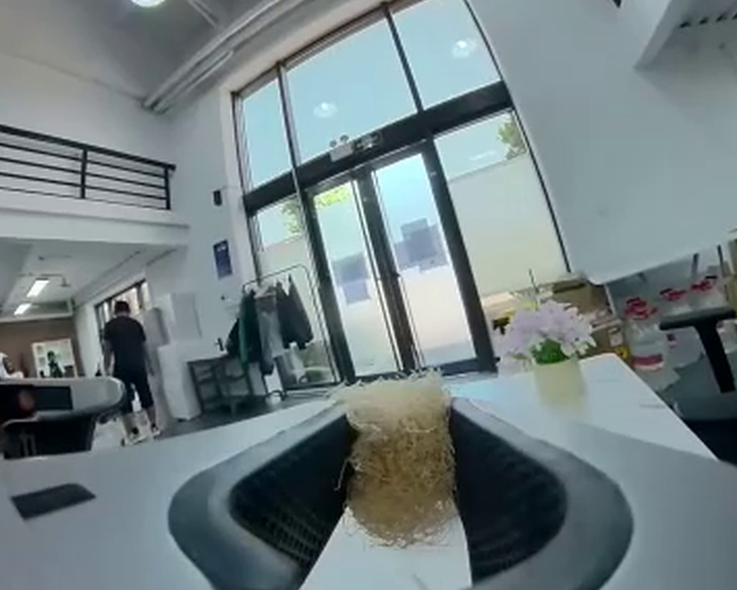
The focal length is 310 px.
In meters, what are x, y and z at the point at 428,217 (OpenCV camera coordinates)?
(0.596, -0.771, 3.002)

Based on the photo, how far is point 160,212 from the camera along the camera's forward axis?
12.772 ft

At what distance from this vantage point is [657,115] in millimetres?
1704

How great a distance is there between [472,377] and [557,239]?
1510 millimetres

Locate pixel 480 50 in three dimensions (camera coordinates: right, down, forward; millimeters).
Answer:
(1146, -2535, 2536)

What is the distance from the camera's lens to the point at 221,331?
4.007 metres

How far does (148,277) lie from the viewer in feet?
15.592

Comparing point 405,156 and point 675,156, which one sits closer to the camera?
point 675,156

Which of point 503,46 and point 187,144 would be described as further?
point 187,144

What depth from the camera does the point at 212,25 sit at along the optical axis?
131.29 inches

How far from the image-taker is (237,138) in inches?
154.94

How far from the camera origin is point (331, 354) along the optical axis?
3571mm

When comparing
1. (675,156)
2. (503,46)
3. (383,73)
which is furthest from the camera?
(383,73)

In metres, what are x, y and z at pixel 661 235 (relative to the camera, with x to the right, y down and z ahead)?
(2.339, -0.394, 1.868)

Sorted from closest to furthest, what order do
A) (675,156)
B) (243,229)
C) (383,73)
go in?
1. (675,156)
2. (383,73)
3. (243,229)

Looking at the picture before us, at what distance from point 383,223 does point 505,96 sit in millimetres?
1805

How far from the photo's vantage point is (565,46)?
194.5 cm

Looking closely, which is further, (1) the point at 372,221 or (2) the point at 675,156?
(1) the point at 372,221

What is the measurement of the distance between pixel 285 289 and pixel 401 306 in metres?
1.263

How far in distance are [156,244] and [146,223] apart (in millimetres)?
313

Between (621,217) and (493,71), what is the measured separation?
192.8 cm

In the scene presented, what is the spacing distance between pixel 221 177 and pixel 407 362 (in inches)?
128.97

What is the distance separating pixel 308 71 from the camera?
3453 mm
